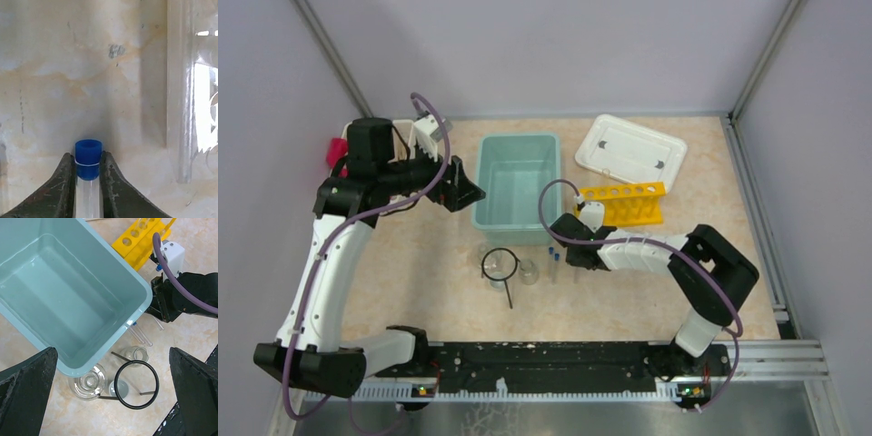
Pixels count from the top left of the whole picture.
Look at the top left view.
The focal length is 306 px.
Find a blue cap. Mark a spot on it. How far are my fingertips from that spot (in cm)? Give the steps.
Where the fingertips would meet: pixel (90, 159), depth ≈ 14.9 cm
Blue cap: pixel (89, 154), depth ≈ 13.7 cm
Ahead = object depth - fingertip depth = 13.7 - 14.9 = -1.2 cm
Right of the fingertips ≈ 0.0 cm
Down from the fingertips ≈ -0.3 cm
Total distance = √(ahead² + right² + down²) = √((-1.2)² + 0.0² + (-0.3)²) = 1.2 cm
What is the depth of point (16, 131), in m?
0.152
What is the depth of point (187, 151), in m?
0.146
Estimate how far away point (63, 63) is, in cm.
14.1
